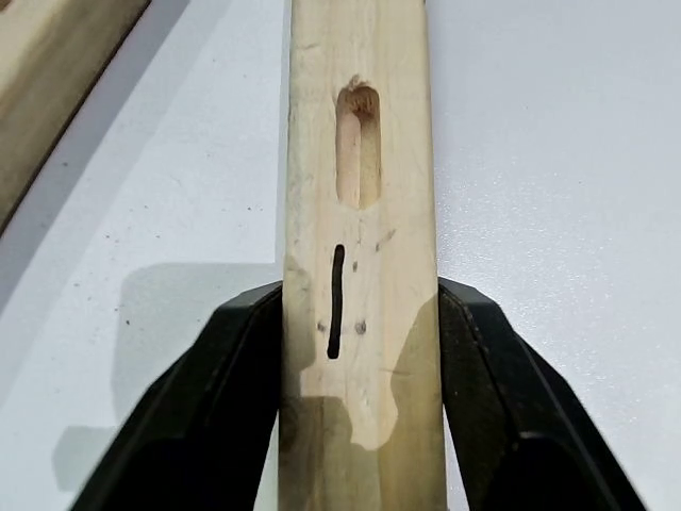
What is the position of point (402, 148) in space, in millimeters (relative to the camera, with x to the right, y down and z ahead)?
(14, -35, 91)

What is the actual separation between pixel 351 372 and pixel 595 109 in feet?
0.422

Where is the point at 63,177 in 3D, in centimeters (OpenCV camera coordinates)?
(-10.3, -3.4, 11.5)

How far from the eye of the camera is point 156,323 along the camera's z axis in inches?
4.27

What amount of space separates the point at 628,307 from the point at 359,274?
94 millimetres

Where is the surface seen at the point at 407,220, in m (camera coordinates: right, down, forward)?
(0.014, -0.013, 0.084)

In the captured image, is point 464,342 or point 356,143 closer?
point 464,342

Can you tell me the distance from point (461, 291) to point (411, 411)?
0.030 m

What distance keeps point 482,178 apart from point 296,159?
0.212 feet

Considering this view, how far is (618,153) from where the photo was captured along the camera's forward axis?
115mm

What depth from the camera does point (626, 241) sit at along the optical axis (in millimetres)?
111

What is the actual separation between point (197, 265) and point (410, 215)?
7.5cm

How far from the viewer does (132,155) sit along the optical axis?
0.117 metres

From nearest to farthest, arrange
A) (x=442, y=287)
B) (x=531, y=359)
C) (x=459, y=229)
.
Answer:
(x=531, y=359) → (x=442, y=287) → (x=459, y=229)

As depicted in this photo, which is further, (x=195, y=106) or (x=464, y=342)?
(x=195, y=106)

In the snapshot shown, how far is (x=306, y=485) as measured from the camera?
7.6 centimetres

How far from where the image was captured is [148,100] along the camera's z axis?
120 mm

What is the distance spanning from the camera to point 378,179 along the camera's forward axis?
0.304 feet

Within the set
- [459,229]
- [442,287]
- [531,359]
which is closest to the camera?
[531,359]

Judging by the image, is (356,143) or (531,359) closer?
(531,359)

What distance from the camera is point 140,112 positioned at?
0.119 m

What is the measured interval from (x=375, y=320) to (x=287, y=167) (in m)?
0.054

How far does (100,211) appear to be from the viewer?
0.114 meters
